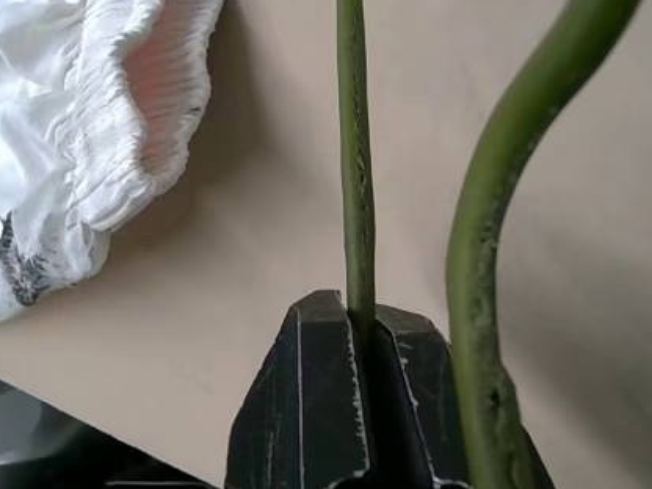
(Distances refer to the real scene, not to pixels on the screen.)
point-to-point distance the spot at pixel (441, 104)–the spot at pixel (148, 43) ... 71 millimetres
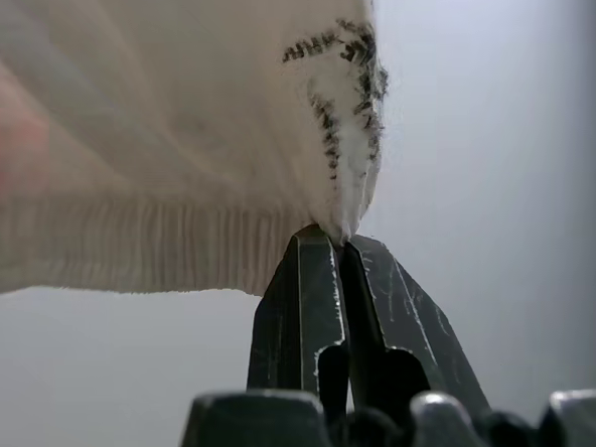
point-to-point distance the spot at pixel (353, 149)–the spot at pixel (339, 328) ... 33 millimetres
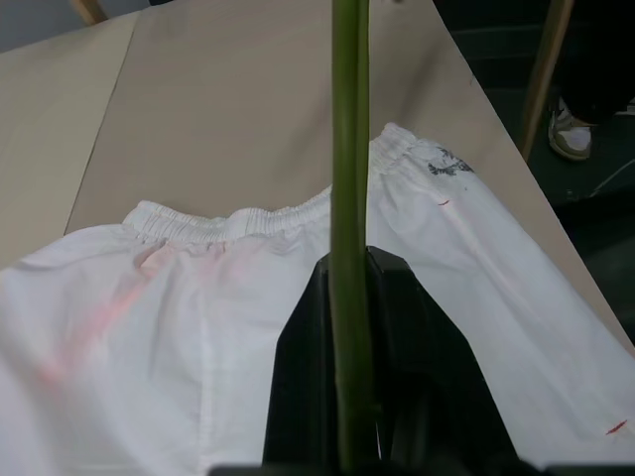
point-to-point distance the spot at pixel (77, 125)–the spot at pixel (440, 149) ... 396 millimetres
